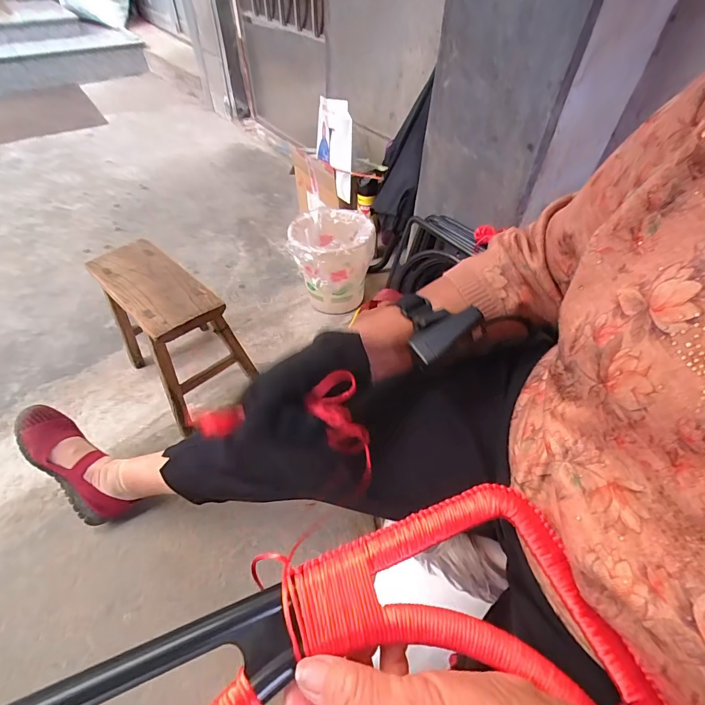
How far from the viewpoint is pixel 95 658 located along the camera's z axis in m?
0.615

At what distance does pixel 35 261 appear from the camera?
4.132 feet

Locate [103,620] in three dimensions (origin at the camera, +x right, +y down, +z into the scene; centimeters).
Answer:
(-42.4, 45.6, 64.8)

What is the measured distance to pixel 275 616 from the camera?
21.0cm

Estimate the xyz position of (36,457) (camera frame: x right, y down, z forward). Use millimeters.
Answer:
(-529, 175, 638)

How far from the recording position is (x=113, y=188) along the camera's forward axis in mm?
1581

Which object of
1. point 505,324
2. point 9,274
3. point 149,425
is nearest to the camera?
point 505,324

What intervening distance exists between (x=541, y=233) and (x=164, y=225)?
144.3cm

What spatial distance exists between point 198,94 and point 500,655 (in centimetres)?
258.7

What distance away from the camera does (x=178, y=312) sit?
0.709 metres

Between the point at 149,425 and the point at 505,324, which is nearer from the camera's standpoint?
the point at 505,324

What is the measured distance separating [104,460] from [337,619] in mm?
636

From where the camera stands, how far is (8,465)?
0.806 meters

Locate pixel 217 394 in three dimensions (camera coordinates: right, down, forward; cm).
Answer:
(-33.0, 10.2, 93.1)

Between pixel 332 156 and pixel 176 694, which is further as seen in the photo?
pixel 332 156

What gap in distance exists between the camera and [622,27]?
22.44 inches

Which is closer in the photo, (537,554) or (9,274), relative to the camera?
(537,554)

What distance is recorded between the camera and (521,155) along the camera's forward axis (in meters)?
0.662

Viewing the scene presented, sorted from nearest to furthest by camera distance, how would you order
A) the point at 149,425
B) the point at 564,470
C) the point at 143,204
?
the point at 564,470, the point at 149,425, the point at 143,204

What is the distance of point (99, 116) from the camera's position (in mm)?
2027

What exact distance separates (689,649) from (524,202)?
0.688 m

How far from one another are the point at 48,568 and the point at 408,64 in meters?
1.331

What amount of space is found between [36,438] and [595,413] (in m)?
0.798
